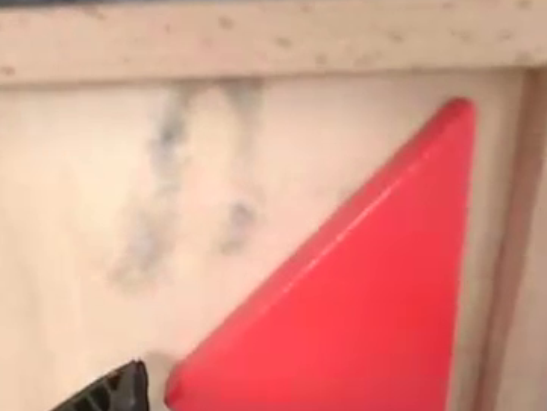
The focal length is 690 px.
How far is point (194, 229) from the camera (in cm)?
13.0
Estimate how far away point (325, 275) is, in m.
0.122
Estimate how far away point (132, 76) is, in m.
0.112
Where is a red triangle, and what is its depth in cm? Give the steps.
Position in the image: (352, 357)
Opposite edges: (228, 316), (454, 343)
Size in pixels = √((454 − 228)² + (343 − 316)²) = 228 px
Actual size ≈ 4.2 cm
Distance from the camera = focal length × actual size ÷ size in pixels = 690 × 4.2 ÷ 228 = 12.7 cm
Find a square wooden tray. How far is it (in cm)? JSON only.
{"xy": [171, 31], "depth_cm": 10.9}
